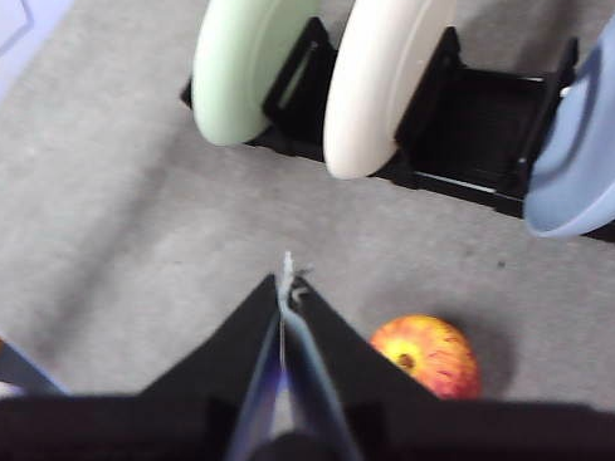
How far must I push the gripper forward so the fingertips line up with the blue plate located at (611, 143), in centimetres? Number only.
23.8
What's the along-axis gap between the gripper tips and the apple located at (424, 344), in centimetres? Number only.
17.7
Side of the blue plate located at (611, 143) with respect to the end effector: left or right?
right
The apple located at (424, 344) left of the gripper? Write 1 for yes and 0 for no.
0
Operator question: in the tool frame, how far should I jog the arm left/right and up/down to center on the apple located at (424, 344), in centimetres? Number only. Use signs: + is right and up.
(8.7, -15.2)
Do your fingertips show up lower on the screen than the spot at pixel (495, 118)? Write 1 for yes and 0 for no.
1
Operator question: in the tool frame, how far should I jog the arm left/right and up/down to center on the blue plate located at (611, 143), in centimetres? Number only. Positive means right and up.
(21.3, -4.0)
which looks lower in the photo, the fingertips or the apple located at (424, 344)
the apple located at (424, 344)
